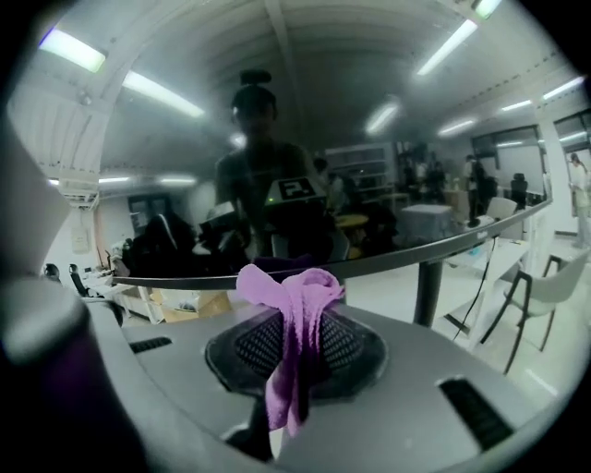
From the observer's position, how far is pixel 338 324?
71 mm

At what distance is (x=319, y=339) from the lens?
0.265ft

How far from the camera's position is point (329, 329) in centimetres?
7.8
